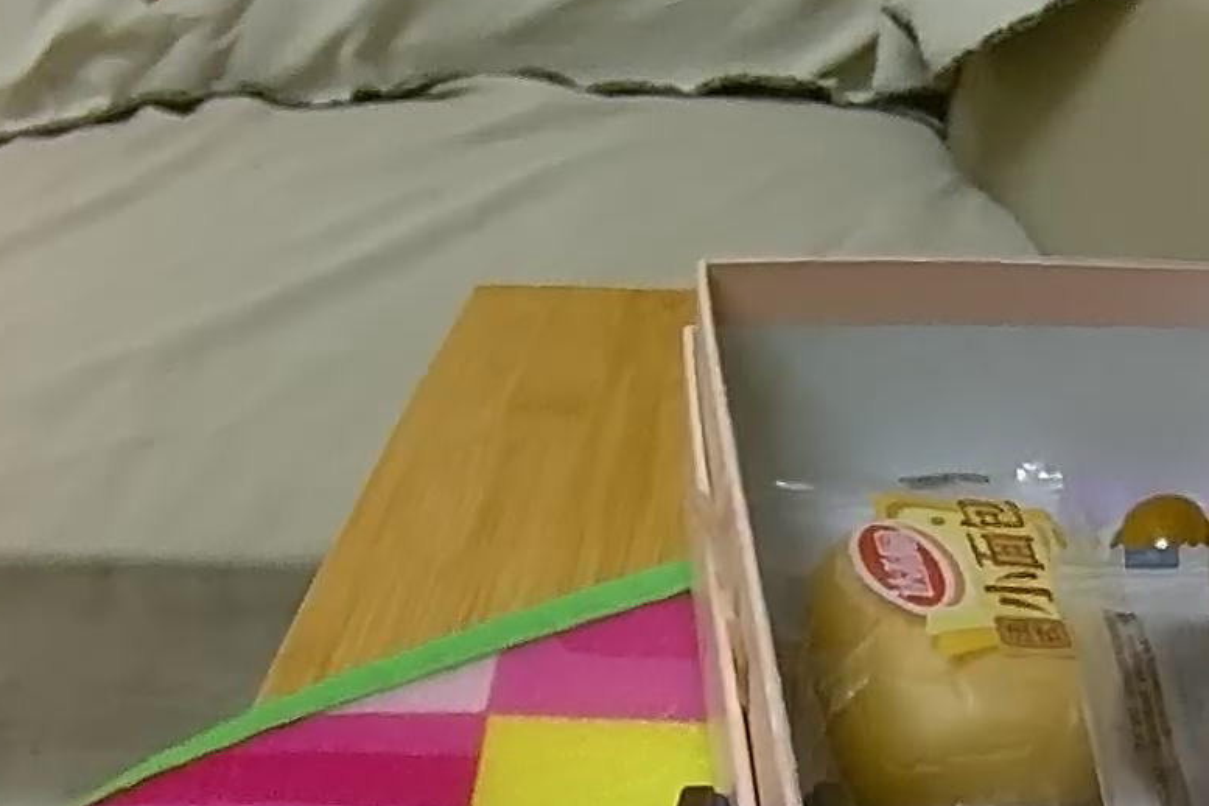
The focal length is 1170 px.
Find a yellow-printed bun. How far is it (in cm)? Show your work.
Position in the image: (928, 736)
Opposite edges: (815, 689), (1076, 670)
Size in pixels = sqrt((1076 - 815)^2 + (689 - 670)^2) = 262 px
Actual size ≈ 4.3 cm
Depth = focal length * actual size / size in pixels = 1170 * 4.3 / 262 = 19.2 cm
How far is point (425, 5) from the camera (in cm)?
87.8
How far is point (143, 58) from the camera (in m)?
0.871
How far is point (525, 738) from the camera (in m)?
0.218
